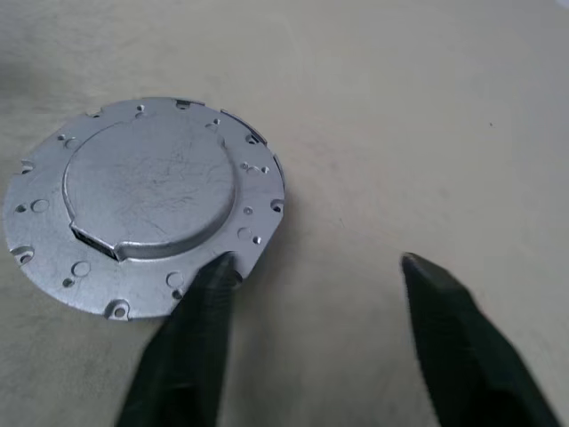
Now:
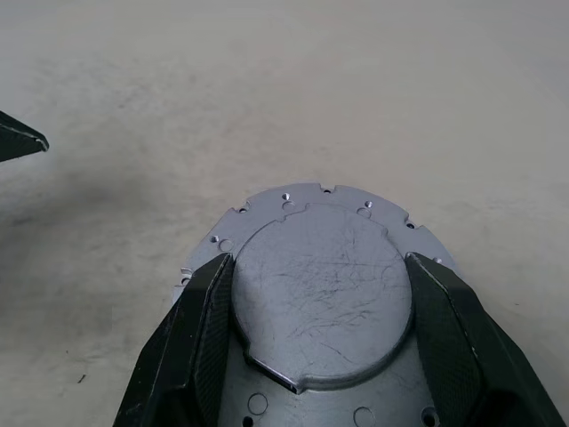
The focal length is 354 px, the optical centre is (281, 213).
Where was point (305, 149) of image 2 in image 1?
[200, 75]
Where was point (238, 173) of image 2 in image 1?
[129, 83]
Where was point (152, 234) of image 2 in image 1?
[25, 117]
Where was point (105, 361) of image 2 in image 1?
out of view
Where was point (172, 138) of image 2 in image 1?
[67, 38]
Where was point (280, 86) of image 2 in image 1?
[192, 18]
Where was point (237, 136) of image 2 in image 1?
[137, 51]
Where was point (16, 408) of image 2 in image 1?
out of view
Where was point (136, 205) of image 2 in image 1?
[13, 89]
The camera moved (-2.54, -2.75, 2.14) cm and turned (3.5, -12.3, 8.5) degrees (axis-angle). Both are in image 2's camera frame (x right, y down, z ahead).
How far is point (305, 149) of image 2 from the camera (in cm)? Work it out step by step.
Match in image 1: (200, 75)
Lens distortion: small
Corrected for the turn = (200, 75) rotated by (-3.5, 12.3, -8.5) degrees = (261, 110)
Parallax in x = 261 - 305 = -44 px
Pixels from centre = 261 - 281 = -20 px
Depth = (focal length * move right - pixels from centre * move ahead) / parallax = (354 * (-2.54) - (-20) * 2.14) / (-44) = (-899.16 - (-42.8)) / (-44) = -856.36 / (-44) = 19.5 cm
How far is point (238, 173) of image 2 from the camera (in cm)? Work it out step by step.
Match in image 1: (129, 83)
Lens distortion: small
Corrected for the turn = (129, 83) rotated by (-3.5, 12.3, -8.5) degrees = (200, 131)
Parallax in y = 131 - 173 = -42 px
Pixels from centre = 131 - 213 = -82 px
Depth = (focal length * move down - pixels from centre * move ahead) / parallax = (354 * (-2.75) - (-82) * 2.14) / (-42) = (-973.5 - (-175.48)) / (-42) = -798.02 / (-42) = 19.0 cm
